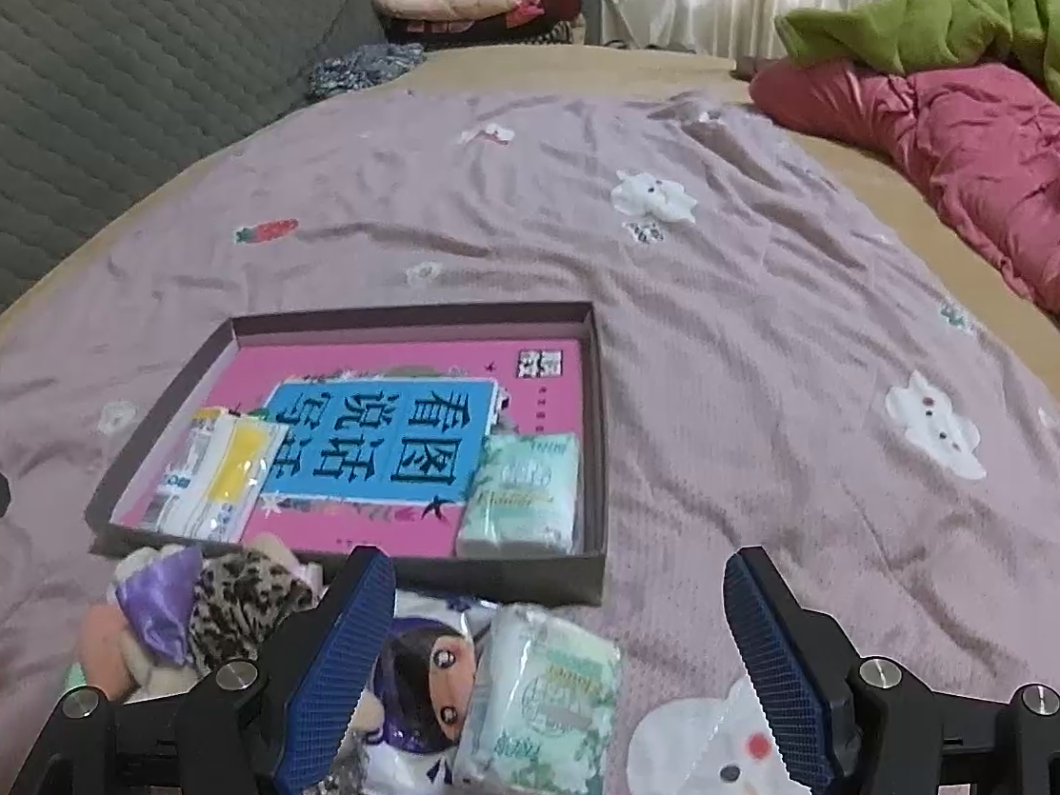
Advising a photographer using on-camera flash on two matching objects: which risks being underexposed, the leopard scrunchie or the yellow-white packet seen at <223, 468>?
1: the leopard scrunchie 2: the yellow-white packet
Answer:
2
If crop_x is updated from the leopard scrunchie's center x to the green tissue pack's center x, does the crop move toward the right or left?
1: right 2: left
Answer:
1
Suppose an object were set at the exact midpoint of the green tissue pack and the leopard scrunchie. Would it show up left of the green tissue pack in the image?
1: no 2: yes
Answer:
2
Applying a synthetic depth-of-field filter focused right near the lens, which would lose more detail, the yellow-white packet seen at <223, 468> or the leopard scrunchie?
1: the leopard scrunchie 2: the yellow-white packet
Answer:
2
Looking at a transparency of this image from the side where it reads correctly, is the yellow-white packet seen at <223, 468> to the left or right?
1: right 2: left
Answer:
2
